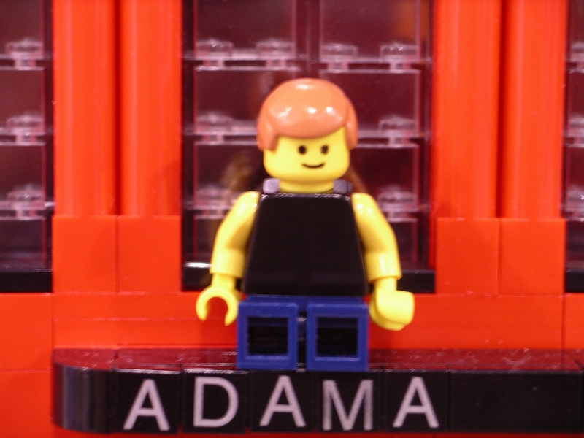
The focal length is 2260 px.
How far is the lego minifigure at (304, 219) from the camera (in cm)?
27.4
